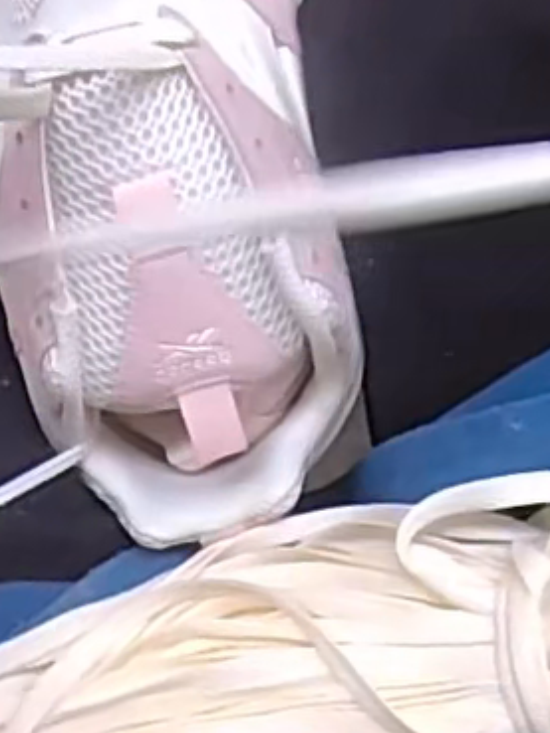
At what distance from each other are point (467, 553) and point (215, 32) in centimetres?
15.8

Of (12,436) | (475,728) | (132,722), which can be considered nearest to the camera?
(475,728)

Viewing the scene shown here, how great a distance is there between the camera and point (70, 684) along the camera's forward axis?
321 mm

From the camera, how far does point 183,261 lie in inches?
12.58

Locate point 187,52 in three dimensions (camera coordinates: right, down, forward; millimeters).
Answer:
(-24, -82, 314)

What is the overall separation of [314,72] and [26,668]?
196 mm

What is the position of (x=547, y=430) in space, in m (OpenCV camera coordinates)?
(0.072, 0.018, 0.320)

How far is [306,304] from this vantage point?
324mm

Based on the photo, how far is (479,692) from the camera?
28.6 centimetres

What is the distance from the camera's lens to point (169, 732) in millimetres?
315

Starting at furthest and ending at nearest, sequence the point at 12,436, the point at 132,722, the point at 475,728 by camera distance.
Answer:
the point at 12,436, the point at 132,722, the point at 475,728

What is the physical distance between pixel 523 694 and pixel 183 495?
0.442 feet

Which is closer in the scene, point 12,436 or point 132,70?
point 132,70

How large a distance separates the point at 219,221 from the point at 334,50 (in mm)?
73

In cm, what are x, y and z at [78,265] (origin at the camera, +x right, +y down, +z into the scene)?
(-5.4, -2.7, 31.4)

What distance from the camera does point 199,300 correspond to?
1.059ft

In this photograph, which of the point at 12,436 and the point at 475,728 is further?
the point at 12,436

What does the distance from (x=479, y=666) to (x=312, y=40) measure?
0.623ft

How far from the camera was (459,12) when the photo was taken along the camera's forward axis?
0.33m

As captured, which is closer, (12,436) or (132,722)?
(132,722)

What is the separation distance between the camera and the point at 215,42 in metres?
0.33

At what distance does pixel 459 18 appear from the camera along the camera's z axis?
0.34 m

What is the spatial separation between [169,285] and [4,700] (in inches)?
4.99
